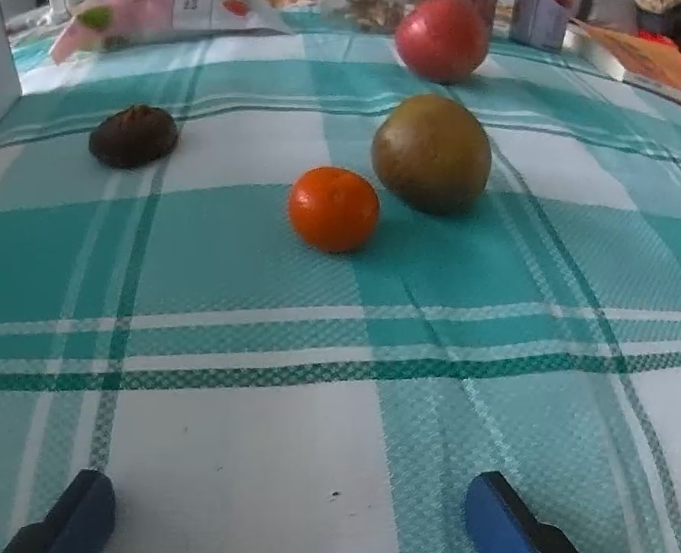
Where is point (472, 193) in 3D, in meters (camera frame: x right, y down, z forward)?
(0.052, -0.034, 0.182)

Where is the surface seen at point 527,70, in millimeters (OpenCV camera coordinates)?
(171, -190, 375)

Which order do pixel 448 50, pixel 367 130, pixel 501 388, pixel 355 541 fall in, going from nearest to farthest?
1. pixel 355 541
2. pixel 501 388
3. pixel 367 130
4. pixel 448 50

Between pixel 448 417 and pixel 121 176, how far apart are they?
0.178 meters

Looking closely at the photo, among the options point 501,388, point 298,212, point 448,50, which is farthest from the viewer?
point 448,50

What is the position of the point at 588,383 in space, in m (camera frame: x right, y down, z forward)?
(0.083, 0.032, 0.138)

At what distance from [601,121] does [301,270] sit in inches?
11.51

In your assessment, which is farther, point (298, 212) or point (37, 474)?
point (298, 212)

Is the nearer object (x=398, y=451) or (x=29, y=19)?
(x=398, y=451)

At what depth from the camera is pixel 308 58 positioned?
331 millimetres

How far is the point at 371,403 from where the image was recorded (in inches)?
5.02

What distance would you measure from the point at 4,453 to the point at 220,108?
215 mm

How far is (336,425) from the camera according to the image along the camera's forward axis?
12.2 centimetres

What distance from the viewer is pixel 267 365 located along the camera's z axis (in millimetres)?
135

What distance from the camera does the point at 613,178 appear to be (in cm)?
24.6

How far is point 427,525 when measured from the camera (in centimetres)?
10.3

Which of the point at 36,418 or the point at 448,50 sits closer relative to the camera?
the point at 36,418

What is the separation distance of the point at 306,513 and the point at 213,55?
0.341m

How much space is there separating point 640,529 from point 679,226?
19.1 centimetres

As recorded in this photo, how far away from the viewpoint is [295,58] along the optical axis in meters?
0.330

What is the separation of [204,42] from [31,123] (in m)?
0.170

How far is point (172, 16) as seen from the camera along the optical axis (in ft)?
1.153

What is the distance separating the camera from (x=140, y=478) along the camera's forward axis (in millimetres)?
105
